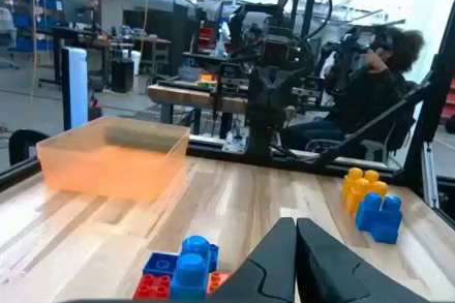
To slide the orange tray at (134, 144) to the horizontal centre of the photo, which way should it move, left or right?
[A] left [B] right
B
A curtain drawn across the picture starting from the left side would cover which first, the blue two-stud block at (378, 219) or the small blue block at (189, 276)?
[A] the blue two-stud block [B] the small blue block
B
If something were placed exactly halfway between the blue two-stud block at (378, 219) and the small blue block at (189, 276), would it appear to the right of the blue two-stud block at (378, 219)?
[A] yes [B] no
B
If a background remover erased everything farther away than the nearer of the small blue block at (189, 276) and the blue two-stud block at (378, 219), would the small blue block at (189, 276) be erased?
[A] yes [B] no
B
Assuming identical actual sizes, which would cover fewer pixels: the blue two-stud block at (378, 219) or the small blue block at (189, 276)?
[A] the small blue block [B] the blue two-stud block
B
